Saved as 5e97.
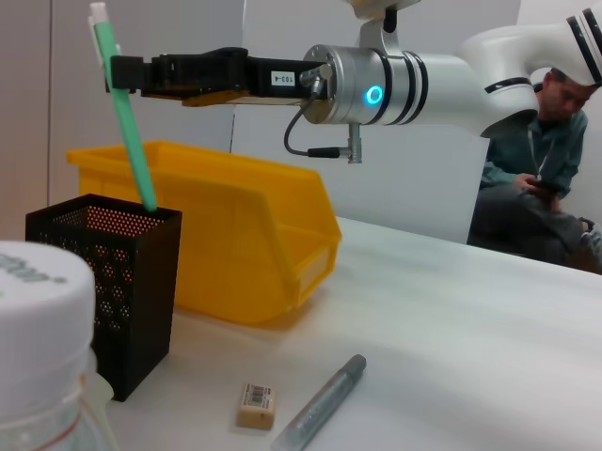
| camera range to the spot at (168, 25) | 72.9 cm. |
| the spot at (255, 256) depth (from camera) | 46.1 cm. |
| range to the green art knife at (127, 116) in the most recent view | 36.8 cm. |
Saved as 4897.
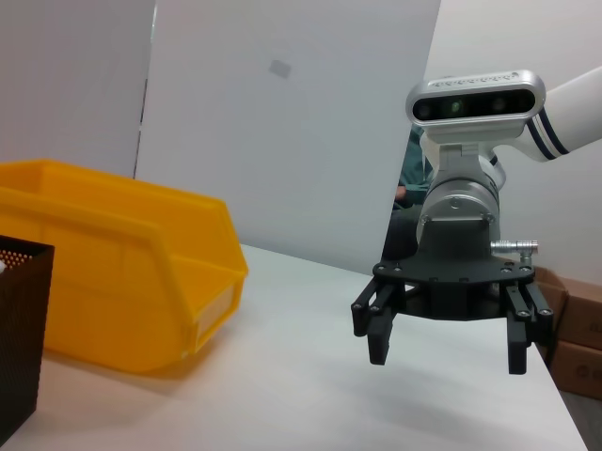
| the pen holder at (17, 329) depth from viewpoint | 31.4 cm. |
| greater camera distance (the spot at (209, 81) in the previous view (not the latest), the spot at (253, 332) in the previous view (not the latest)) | The spot at (253, 332) in the previous view (not the latest). |
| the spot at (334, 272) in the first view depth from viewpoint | 65.4 cm. |
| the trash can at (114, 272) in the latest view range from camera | 41.0 cm. |
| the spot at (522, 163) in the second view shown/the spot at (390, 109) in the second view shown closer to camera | The spot at (390, 109) in the second view shown. |
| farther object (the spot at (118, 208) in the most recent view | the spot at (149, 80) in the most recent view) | The spot at (149, 80) in the most recent view. |
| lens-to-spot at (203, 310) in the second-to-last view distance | 49.5 cm. |
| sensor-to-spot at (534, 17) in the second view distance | 251.3 cm. |
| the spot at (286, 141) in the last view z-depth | 86.7 cm. |
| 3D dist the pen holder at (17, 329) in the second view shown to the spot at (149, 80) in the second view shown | 63.6 cm. |
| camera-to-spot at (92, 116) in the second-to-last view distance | 63.6 cm. |
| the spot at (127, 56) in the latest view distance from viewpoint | 81.1 cm. |
